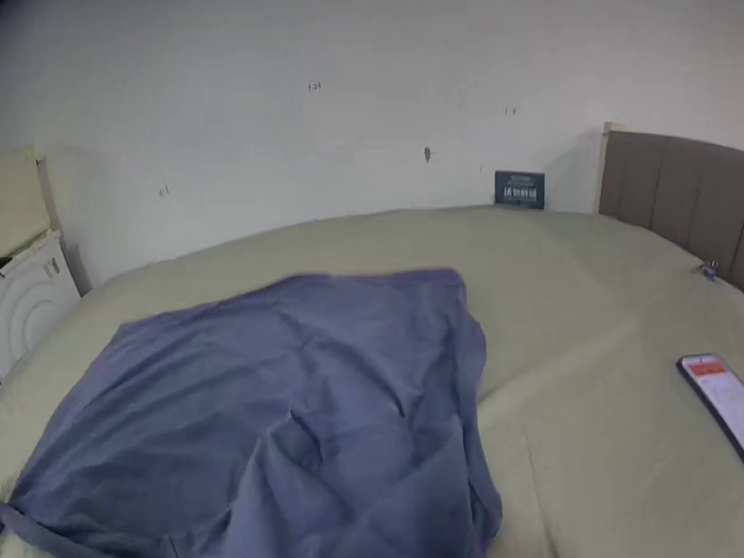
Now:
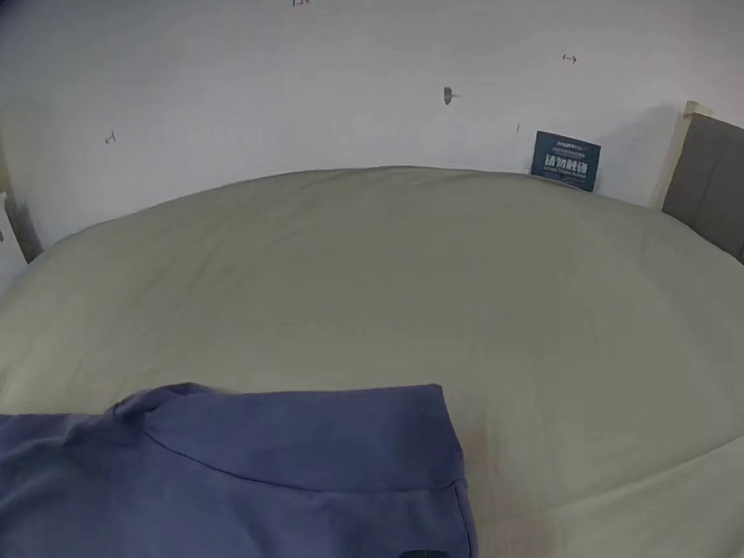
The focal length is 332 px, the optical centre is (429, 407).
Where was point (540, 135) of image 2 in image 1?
[498, 174]
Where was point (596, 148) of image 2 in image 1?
[541, 176]
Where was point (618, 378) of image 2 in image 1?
[527, 280]
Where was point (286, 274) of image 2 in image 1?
[348, 263]
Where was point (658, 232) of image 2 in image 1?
[583, 225]
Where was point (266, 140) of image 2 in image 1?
[297, 196]
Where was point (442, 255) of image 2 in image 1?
[433, 249]
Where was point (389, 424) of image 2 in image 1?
[416, 290]
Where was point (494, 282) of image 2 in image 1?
[462, 256]
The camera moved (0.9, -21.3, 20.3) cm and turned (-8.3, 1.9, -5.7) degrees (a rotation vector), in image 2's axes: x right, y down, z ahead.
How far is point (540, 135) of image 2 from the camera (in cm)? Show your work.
Match in image 1: (498, 174)
Lens distortion: too large to triangulate
Estimated depth: about 59.5 cm
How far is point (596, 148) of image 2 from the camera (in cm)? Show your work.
Match in image 1: (541, 176)
Lens distortion: too large to triangulate
Estimated depth: about 59.7 cm
